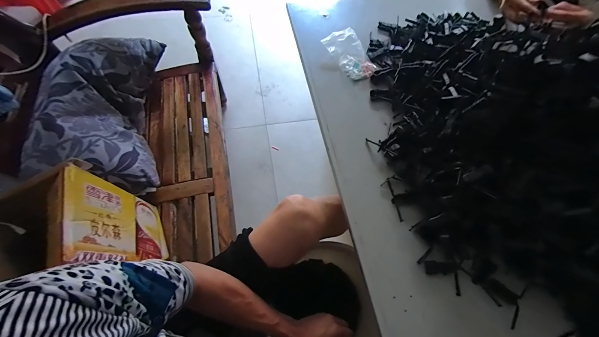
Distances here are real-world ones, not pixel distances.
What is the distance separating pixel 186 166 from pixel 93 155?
0.719 feet

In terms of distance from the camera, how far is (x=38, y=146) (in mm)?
602

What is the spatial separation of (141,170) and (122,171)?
0.145 feet

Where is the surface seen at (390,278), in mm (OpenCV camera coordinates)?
(147, 179, 418)

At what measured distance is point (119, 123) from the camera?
2.488 ft

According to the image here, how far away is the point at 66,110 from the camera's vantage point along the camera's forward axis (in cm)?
68.0

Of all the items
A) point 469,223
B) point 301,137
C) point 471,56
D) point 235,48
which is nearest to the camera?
point 469,223

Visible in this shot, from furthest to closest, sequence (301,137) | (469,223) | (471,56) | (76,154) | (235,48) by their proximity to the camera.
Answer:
(235,48)
(301,137)
(76,154)
(471,56)
(469,223)

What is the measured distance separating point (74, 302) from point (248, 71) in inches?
52.55

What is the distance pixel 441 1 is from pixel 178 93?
2.848 feet

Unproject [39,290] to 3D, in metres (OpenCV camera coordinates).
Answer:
(-0.172, 0.081, 0.170)

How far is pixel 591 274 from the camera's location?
13.75 inches

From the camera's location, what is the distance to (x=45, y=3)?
5.202 ft

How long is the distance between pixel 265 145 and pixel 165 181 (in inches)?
18.94

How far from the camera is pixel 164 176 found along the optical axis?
0.749 metres

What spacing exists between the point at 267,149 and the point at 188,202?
477 mm

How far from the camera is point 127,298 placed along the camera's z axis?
22.9 centimetres

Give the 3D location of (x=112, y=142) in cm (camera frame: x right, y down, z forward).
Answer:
(-50.1, -7.0, 68.9)

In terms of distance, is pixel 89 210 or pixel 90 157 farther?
pixel 90 157

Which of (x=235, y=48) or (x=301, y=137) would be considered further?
(x=235, y=48)

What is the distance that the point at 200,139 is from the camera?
81.1cm

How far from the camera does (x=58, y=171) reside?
48.0cm

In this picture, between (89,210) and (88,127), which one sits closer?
(89,210)
